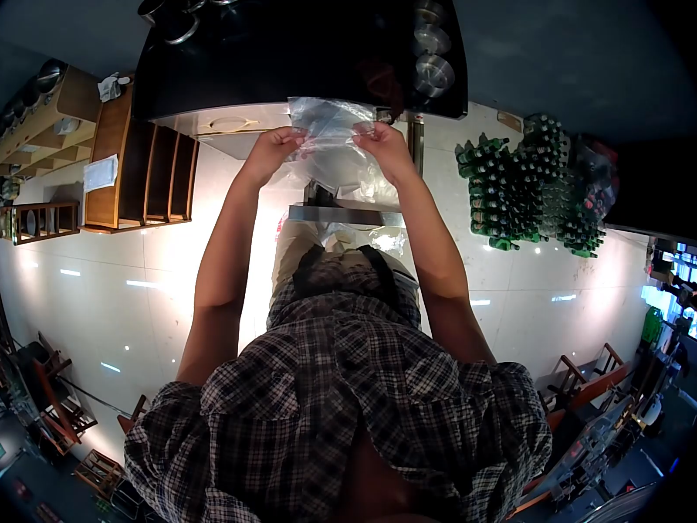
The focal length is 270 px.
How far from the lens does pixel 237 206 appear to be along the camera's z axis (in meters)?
0.37

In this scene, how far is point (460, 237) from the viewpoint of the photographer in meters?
1.46

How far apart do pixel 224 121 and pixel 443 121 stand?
1.25 m

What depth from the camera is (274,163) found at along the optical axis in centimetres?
39.0

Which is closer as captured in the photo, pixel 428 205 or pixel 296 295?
pixel 428 205

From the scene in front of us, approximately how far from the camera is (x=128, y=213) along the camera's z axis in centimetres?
88.7

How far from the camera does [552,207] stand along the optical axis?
4.566 feet

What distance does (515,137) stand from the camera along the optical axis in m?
1.43

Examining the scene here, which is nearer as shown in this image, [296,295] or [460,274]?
[460,274]

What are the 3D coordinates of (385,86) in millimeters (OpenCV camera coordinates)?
(85, -364, 469)

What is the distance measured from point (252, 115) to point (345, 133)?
414 millimetres

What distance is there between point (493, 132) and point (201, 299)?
181.9cm

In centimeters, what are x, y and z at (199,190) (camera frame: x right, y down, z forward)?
(-84.9, -40.5, 131.8)

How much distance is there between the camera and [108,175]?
0.68 meters

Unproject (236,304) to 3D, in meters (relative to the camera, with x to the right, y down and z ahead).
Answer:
(-0.169, 0.066, 0.376)

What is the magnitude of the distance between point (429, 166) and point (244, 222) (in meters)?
1.34

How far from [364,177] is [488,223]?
929 millimetres

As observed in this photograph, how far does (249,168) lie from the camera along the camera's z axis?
0.37 m

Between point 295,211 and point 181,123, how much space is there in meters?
1.07

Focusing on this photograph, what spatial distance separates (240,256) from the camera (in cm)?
37.3
